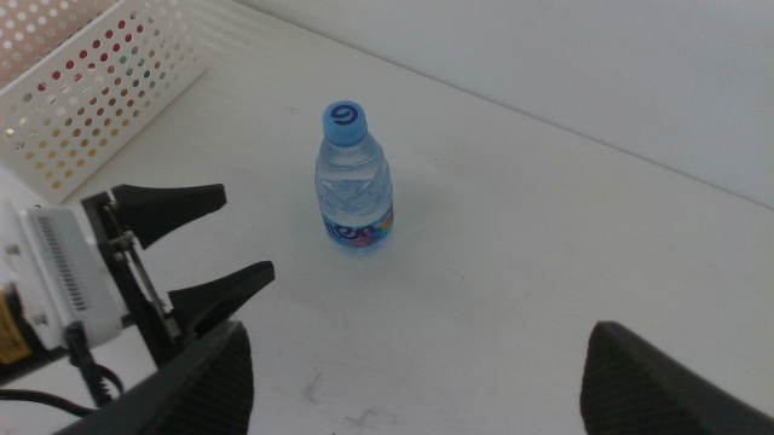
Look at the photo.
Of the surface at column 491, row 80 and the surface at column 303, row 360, the surface at column 491, row 80 is higher.
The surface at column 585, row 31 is 12.7cm above the work surface.
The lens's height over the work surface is 46.5cm.
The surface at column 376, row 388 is 0.0cm above the work surface.
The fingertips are 34.8cm off the work surface.
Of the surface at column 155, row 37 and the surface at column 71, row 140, the surface at column 155, row 37 is higher.
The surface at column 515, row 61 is 6.3cm above the work surface.
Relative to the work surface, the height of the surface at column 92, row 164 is 2.1cm.
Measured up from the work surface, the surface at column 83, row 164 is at 3.1cm.
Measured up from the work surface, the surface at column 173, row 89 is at 2.1cm.
